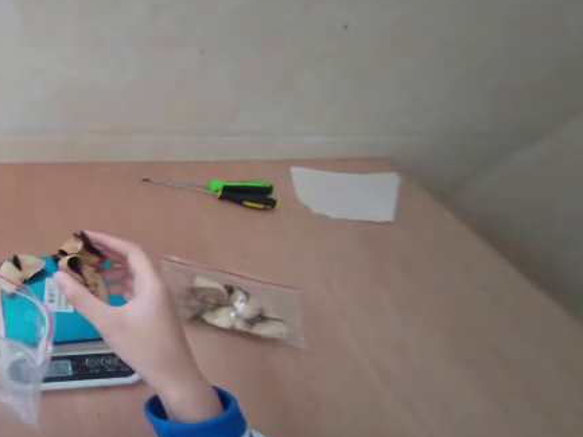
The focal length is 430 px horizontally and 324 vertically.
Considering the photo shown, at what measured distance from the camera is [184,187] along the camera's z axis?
650 mm

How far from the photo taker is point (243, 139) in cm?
72.6

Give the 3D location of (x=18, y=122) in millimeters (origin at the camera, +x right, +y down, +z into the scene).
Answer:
(-316, -170, 480)

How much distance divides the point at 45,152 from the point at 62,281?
1.270ft

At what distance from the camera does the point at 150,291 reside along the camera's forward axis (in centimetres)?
27.8

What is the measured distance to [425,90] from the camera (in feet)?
2.548

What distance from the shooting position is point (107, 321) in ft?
0.848

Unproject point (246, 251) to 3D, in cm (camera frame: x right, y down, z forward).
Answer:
(-5.0, 5.7, 60.3)

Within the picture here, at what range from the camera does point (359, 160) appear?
89.6 cm

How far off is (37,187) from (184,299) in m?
0.286

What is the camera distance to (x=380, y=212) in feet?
2.511

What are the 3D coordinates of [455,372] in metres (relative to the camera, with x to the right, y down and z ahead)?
(0.149, 0.212, 0.588)

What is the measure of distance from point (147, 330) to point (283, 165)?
583 millimetres

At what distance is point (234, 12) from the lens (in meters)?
0.512

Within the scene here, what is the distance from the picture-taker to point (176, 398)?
0.257 meters
